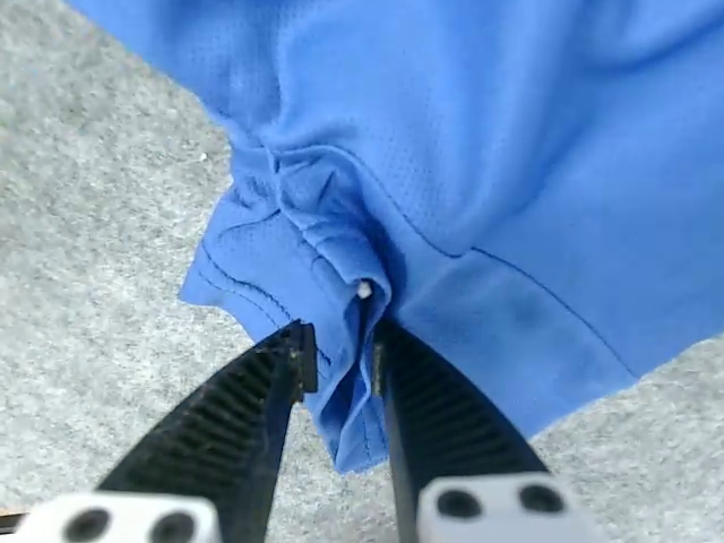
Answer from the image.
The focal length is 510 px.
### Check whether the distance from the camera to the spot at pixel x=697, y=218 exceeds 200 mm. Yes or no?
no

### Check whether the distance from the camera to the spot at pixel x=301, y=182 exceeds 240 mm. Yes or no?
no

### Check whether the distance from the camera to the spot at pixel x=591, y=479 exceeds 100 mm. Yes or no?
yes

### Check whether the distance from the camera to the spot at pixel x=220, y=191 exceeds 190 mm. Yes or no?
no

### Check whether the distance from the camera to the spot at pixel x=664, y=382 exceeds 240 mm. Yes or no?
no

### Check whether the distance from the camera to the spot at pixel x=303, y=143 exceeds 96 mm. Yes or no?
yes

